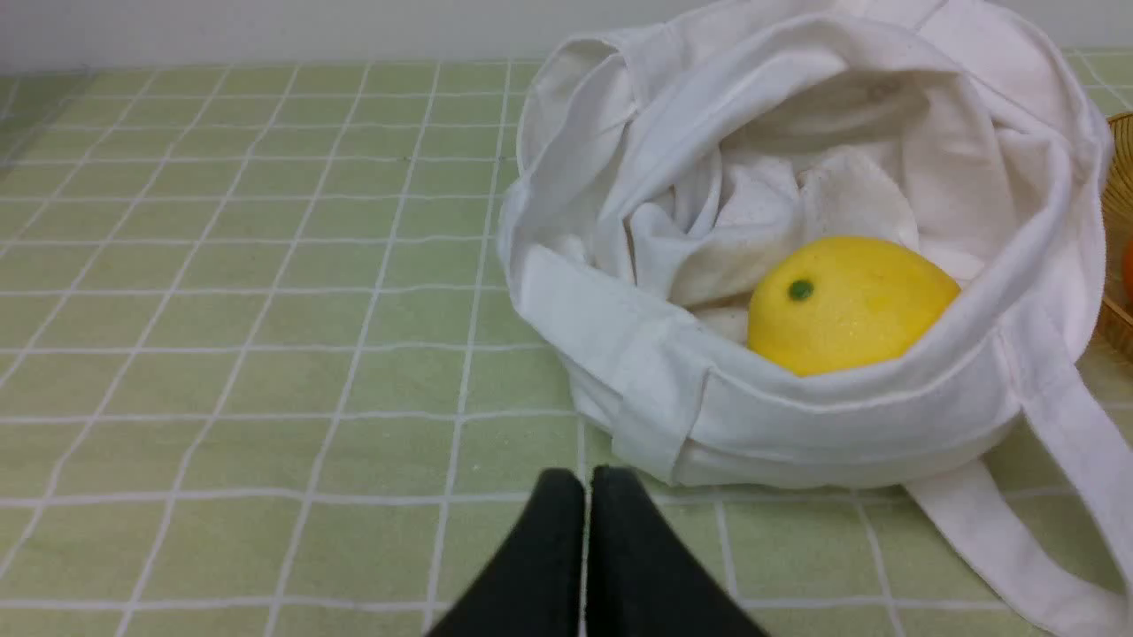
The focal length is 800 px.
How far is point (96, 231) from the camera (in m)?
0.409
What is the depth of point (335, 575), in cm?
26.0
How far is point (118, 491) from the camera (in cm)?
28.6
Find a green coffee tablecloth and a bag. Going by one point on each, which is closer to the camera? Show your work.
Green coffee tablecloth: pixel (265, 354), depth ≈ 33.9 cm
Bag: pixel (796, 425), depth ≈ 22.3 cm
Depths: 22.3 < 33.9
Answer: bag
